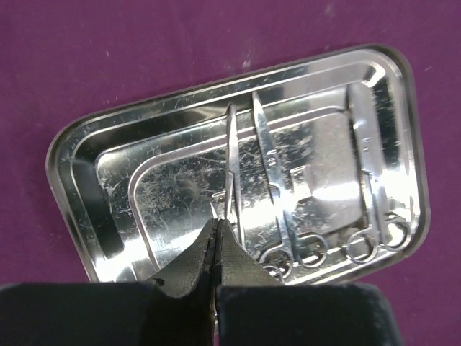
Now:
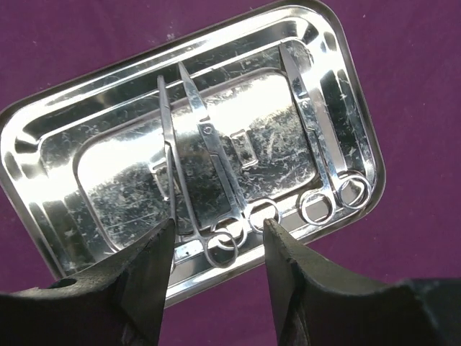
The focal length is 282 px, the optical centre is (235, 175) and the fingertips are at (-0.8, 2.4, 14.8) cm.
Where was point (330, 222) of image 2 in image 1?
[370, 261]
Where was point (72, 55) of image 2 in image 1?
[146, 72]
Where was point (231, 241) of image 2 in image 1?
[277, 274]
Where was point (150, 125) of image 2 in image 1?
[215, 152]
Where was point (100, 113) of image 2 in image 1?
[166, 134]
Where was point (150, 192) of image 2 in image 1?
[205, 219]
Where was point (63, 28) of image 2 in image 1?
[140, 43]
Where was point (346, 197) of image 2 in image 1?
[388, 238]
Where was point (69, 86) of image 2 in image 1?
[140, 105]
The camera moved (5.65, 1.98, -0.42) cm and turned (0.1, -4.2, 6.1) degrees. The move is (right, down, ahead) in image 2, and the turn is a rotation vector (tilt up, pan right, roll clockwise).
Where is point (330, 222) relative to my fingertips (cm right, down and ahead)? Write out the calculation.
Same point in image 1: (370, 261)
Lens distortion: small
Corrected for the turn = (370, 261) rotated by (-0.1, 4.2, -6.1) degrees = (405, 248)
Shift in x = 405 − 330 = 75 px
Pixels from centre = 405 − 235 = 170 px
Depth = (focal length × move right − pixels from centre × move ahead) / shift = (282 × 5.65 − 170 × (-0.42)) / 75 = (1593.3 − (-71.4)) / 75 = 1664.7 / 75 = 22.2 cm
Right of the camera = (x − centre x) × depth / focal length = (330 − 235) × 22.2 / 282 = 7.5 cm
Down from the camera = (y − centre y) × depth / focal length = (222 − 175) × 22.2 / 282 = 3.7 cm
From the fingertips = (right, down, depth) − fingertips = (7.5, 3.7, 22.2) − (-0.8, 2.4, 14.8) = (8.3, 1.3, 7.4) cm
Between the fingers? no
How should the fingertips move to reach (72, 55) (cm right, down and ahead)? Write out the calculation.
Same point in image 1: (146, 72)
Lens distortion: small
Corrected for the turn = (146, 72) rotated by (-0.1, 4.2, -6.1) degrees = (158, 83)
Shift in x = 158 − 72 = 86 px
Pixels from centre = 158 − 235 = -77 px
Depth = (focal length × move right − pixels from centre × move ahead) / shift = (282 × 5.65 − (-77) × (-0.42)) / 86 = (1593.3 − 32.34) / 86 = 1560.96 / 86 = 18.2 cm
Right of the camera ≈ -10.7 cm
Down from the camera ≈ -7.8 cm
From the fingertips = (right, down, depth) − fingertips = (-10.7, -7.8, 18.2) − (-0.8, 2.4, 14.8) = (-9.9, -10.2, 3.4) cm
Between the fingers? no
